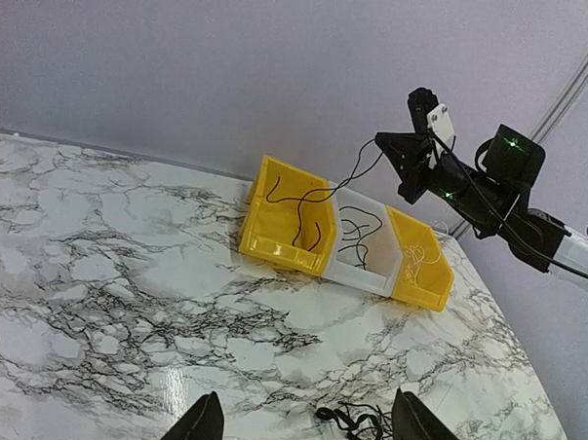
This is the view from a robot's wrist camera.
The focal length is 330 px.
Question: The yellow bin at (271, 223), relative to the gripper: left side or right side? Use a full sentence.
Answer: To center on the yellow bin at (271, 223), the arm must translate left.

Question: What's the along-axis gap between the gripper tips and the yellow bin at (271, 223)? Use a full sentence.
Answer: For the fingertips to be even with the yellow bin at (271, 223), the arm must advance 43.1 centimetres.

